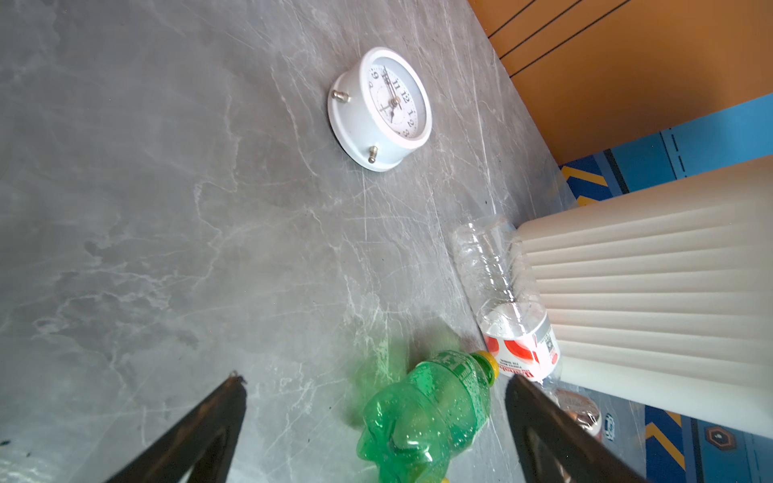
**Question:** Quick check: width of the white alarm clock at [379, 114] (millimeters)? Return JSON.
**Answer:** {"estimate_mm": 92}

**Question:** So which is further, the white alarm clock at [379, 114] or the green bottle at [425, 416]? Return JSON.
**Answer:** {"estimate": "white alarm clock"}

